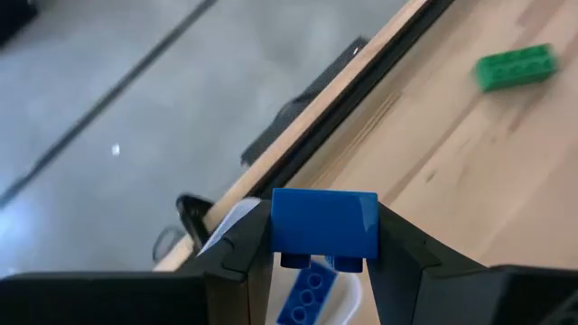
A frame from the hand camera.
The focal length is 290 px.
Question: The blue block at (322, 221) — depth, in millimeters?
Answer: 85 millimeters

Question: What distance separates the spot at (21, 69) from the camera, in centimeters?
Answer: 183.9 centimeters

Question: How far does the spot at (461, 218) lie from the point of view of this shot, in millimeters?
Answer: 277 millimeters

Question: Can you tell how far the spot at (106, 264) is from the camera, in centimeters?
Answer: 132.8 centimeters

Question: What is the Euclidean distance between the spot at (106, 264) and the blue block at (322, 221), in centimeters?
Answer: 157.1 centimeters

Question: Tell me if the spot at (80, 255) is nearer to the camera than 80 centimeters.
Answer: no

